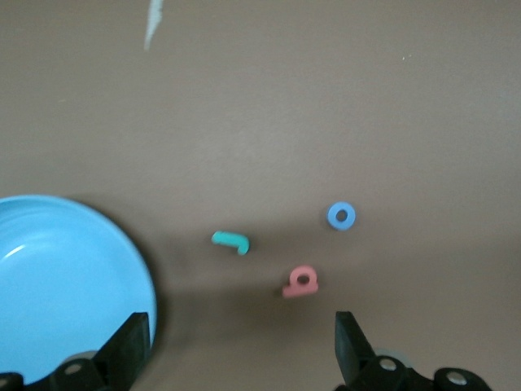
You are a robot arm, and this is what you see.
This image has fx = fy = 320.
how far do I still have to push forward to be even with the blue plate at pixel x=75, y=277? roughly 11.0 cm
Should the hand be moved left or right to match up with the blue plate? left
